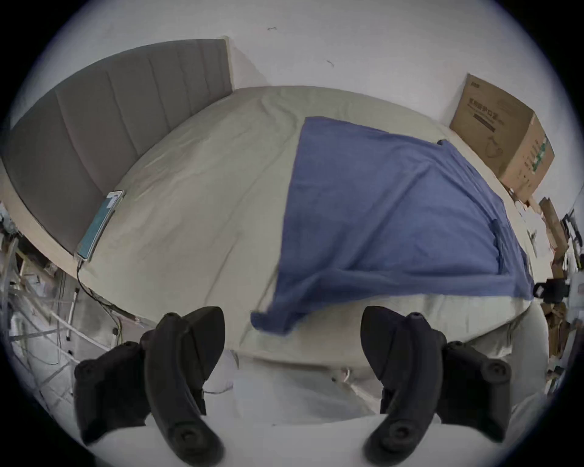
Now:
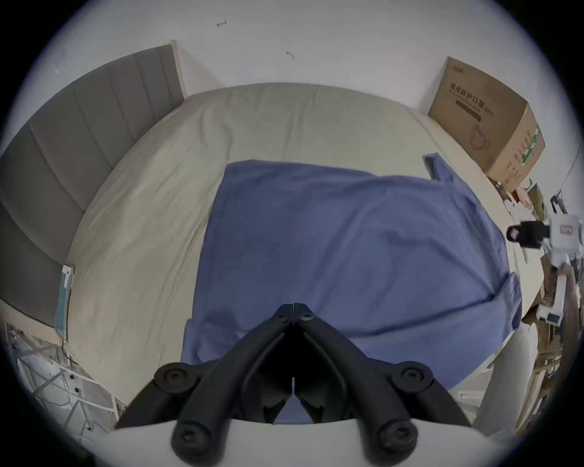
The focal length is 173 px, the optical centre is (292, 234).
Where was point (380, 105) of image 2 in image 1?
[407, 113]
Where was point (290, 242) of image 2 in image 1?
[354, 177]
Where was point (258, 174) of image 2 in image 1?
[323, 139]
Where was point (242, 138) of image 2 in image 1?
[302, 118]
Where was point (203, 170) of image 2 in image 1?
[276, 132]
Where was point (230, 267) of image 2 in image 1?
[311, 184]
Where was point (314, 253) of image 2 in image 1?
[372, 185]
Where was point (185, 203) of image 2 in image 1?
[264, 148]
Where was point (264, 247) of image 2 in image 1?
[335, 176]
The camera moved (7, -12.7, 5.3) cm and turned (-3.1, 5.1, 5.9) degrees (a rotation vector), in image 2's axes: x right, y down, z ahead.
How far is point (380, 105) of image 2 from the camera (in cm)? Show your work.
Same point in image 1: (407, 113)
Lens distortion: too large to triangulate
Depth by eye: about 56.8 cm
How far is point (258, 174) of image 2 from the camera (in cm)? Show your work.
Same point in image 1: (323, 139)
Lens distortion: too large to triangulate
Depth by eye: about 27.0 cm
